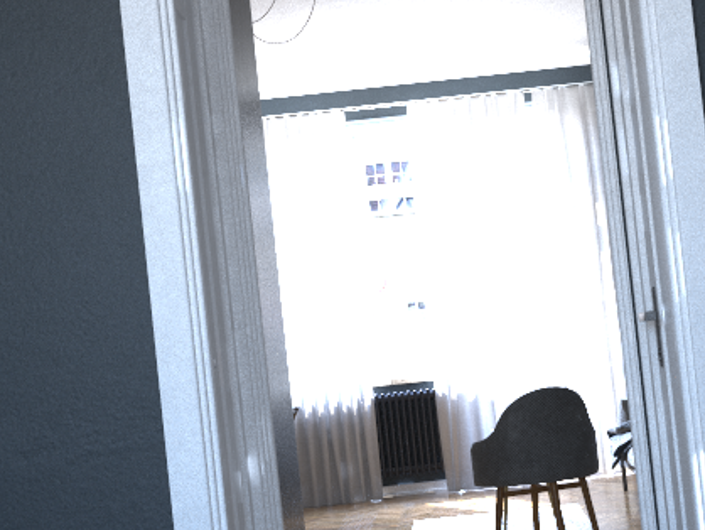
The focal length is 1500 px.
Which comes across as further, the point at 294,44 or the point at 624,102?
the point at 294,44

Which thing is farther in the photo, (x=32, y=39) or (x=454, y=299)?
(x=454, y=299)

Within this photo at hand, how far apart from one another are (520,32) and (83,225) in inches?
270

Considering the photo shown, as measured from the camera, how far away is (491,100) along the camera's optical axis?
10.6 metres

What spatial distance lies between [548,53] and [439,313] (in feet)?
6.50

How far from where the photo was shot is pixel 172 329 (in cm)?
310

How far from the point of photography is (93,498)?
3.13m

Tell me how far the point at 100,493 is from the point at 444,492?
766cm

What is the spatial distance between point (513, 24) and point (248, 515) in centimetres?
597

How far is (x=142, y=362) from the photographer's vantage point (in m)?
3.13

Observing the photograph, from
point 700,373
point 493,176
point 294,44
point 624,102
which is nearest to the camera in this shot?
point 700,373

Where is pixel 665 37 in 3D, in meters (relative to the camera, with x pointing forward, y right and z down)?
(3.07, 0.65, -0.47)

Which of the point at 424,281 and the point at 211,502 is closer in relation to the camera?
the point at 211,502

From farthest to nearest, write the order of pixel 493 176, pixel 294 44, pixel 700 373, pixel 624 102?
pixel 493 176
pixel 294 44
pixel 624 102
pixel 700 373

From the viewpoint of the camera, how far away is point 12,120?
10.4 ft

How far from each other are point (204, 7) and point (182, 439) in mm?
1449

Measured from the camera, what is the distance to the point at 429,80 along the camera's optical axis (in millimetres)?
10818

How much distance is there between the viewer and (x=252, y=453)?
4022mm

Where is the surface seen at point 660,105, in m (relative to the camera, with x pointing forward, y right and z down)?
(3.08, 0.64, -0.33)

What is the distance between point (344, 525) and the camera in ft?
30.4

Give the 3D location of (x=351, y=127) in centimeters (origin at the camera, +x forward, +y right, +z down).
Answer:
(1116, 0, -102)

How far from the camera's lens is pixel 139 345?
3137 mm

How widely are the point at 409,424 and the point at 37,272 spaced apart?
7.73m
